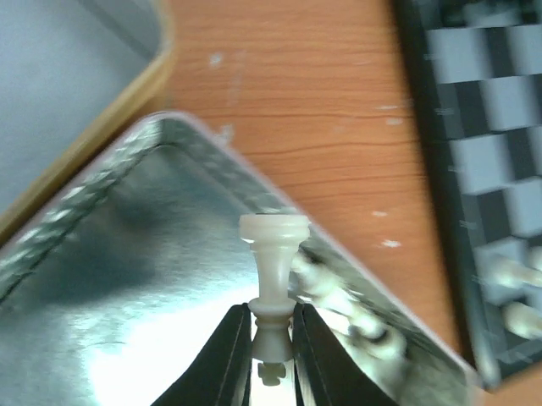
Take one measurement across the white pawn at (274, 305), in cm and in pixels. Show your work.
Physical size ≈ 3.7 cm
Edge pixels: (274, 215), (274, 363)
Size in pixels = 363 - 215 = 148 px
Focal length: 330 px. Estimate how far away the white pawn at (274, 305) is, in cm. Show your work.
Distance = focal length × physical size / size in pixels = 330 × 3.7 / 148 = 8.2 cm
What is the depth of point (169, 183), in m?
0.149
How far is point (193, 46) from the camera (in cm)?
16.0
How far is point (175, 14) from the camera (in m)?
0.158
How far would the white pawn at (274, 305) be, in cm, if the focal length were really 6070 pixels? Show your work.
Distance = focal length × physical size / size in pixels = 6070 × 3.7 / 148 = 151.8 cm
